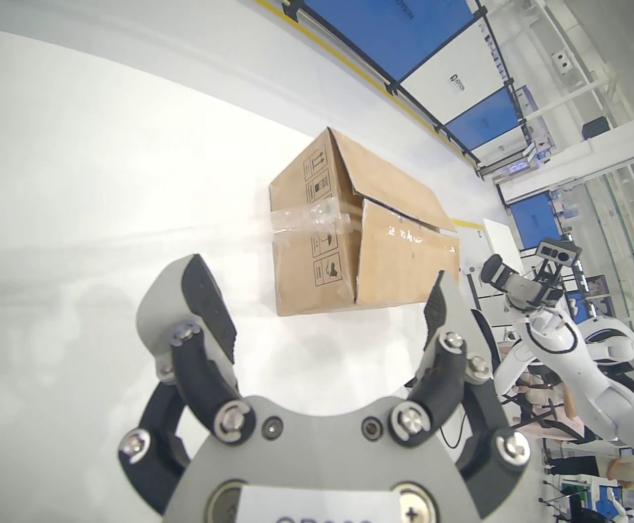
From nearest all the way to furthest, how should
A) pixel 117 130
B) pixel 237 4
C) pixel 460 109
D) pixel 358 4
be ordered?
pixel 117 130
pixel 237 4
pixel 358 4
pixel 460 109

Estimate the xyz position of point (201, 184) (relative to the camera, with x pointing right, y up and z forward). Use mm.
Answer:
(-181, 115, 347)

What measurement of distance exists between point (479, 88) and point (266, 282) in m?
4.093

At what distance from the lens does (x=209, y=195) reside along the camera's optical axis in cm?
35.1

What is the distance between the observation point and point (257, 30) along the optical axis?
1.495 meters

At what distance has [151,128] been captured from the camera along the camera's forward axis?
316mm

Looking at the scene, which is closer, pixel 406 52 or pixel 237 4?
pixel 237 4

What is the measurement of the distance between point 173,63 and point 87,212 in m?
1.256

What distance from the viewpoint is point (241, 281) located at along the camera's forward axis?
1.156 feet

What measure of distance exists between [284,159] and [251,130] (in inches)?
3.08

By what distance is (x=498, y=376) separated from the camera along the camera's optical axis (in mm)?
1680

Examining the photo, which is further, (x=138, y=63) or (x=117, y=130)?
(x=138, y=63)

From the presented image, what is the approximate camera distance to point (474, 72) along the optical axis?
2698mm

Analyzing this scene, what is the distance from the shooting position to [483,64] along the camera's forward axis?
258.9 cm

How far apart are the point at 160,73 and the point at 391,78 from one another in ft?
8.608

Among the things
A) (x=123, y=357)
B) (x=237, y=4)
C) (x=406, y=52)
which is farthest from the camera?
(x=406, y=52)

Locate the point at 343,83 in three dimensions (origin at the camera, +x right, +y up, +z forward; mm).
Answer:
(176, 1617, 2101)

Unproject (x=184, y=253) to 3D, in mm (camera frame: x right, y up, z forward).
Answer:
(-185, 10, 309)

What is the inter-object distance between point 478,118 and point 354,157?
4559 millimetres

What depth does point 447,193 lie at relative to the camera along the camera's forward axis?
3314 mm

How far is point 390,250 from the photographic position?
12.45 inches

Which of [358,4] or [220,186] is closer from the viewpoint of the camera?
[220,186]

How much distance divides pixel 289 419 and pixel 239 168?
0.414m
